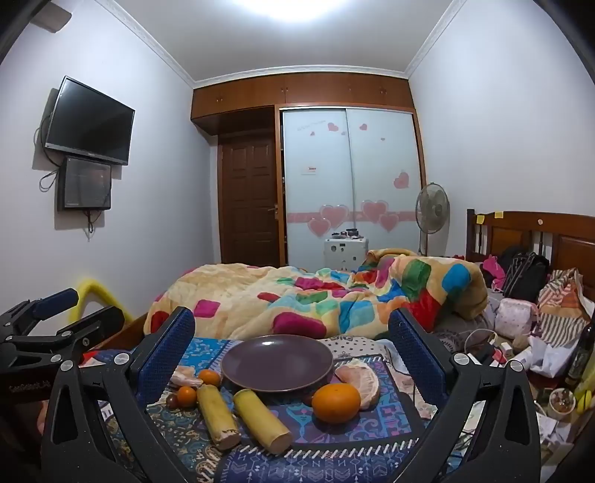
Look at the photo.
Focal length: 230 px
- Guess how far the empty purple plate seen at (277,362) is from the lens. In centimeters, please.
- about 38.4 cm
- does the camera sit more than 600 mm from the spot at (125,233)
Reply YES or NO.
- YES
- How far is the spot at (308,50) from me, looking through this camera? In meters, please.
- about 1.700 m
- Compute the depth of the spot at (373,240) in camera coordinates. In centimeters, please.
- about 220.5 cm
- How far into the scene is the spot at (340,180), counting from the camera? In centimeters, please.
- about 219.9 cm
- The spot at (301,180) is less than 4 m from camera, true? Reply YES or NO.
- YES
